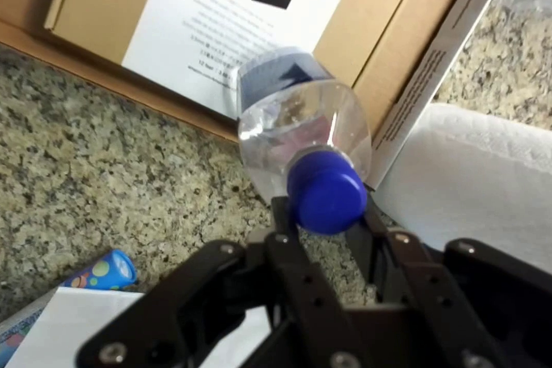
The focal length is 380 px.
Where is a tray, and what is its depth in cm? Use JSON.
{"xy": [127, 82], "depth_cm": 28.9}
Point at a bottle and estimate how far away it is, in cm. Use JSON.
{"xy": [298, 118], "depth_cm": 18.4}
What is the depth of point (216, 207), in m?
0.370
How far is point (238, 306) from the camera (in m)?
0.121
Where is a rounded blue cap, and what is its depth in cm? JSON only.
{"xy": [328, 191], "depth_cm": 14.5}
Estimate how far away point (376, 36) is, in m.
0.335
